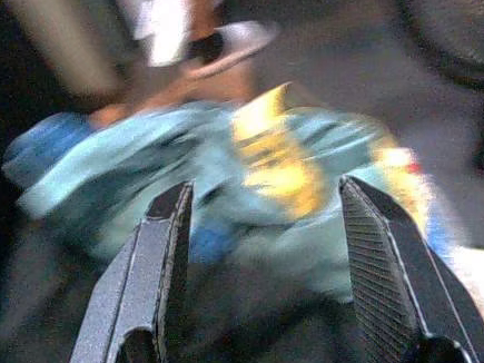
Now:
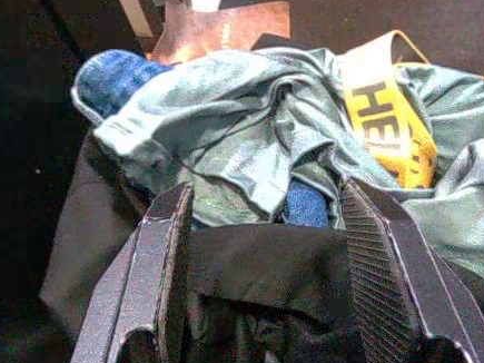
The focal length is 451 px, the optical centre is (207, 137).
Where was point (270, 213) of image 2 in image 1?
hidden
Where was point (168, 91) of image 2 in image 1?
[88, 154]
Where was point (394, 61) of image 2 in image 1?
[276, 114]
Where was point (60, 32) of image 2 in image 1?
[5, 109]
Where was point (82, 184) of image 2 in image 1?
[25, 240]
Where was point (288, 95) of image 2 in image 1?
[192, 149]
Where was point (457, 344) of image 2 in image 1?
on the gripper
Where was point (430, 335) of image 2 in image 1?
on the gripper
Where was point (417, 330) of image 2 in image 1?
on the gripper
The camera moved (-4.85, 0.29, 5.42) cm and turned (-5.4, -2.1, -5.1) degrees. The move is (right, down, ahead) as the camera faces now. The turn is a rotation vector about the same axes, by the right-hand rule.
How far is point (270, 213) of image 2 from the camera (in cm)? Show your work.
In image 1: hidden, so can't triangulate
Depth by eye ≈ 25.1 cm
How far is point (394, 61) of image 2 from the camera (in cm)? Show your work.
In image 1: (276, 114)
Lens distortion: small
With the camera's turn undone = (276, 114) rotated by (5.4, 2.1, 5.1) degrees = (297, 78)
Disparity in x = 297 - 394 = -97 px
Pixels from centre = 297 - 207 = 90 px
Depth = (focal length · move right - pixels from centre · move ahead) / disparity = (451 · (-4.85) - 90 · 5.42) / (-97) = (-2187.35 - 487.8) / (-97) = -2675.15 / (-97) = 27.6 cm
